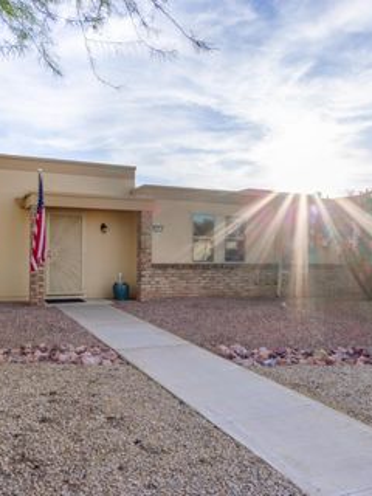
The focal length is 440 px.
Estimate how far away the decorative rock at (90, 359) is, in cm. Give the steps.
Opposite edges: (80, 359), (101, 359)
Physical size ~ 30.3 cm
Size in pixels = 101 - 80 = 21 px
Depth = focal length * physical size / size in pixels = 440 * 30.3 / 21 = 634.9 cm
